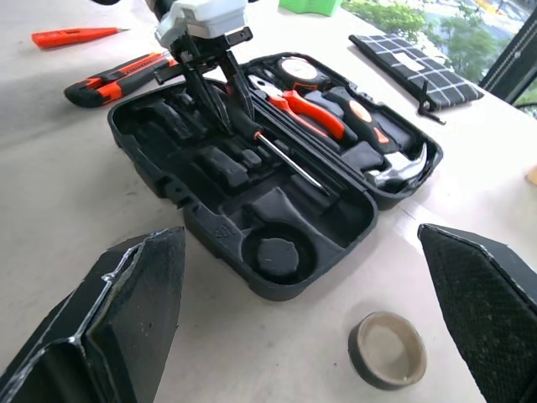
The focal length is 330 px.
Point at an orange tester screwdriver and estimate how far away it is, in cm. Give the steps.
Position in the image: (45, 39)
Edge pixels: (33, 41), (125, 28)
Size in the image = sqrt((125 - 33)^2 + (41 - 28)^2) = 93 px
True size: about 11.6 cm
Depth = focal length * true size / size in the image = 330 * 11.6 / 93 = 41.2 cm
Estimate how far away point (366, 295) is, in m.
0.265
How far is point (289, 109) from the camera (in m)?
0.354
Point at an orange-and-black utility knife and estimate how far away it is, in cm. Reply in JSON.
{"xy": [109, 86], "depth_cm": 34.1}
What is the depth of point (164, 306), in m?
0.080
